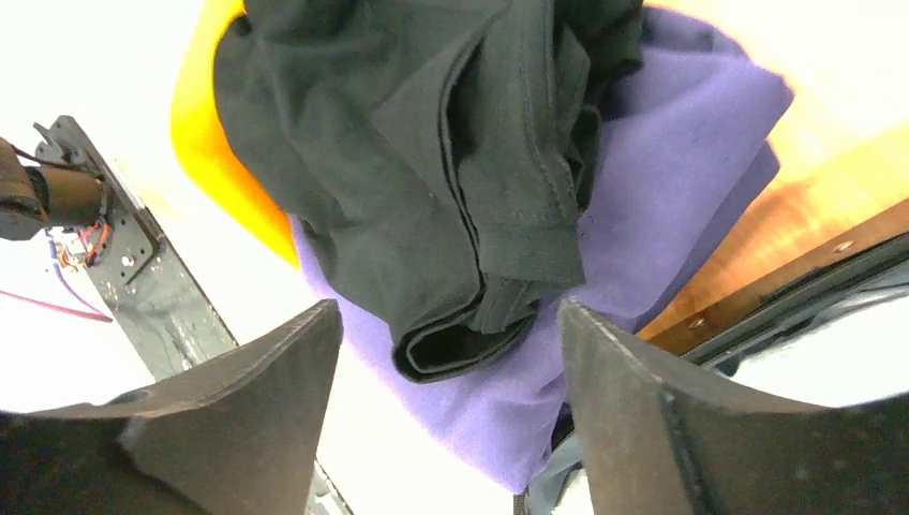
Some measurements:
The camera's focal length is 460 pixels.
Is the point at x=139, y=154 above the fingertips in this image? yes
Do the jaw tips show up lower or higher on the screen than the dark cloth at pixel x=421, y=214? lower
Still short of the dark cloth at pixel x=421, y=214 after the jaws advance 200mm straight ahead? no
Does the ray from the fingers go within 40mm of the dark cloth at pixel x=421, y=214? no
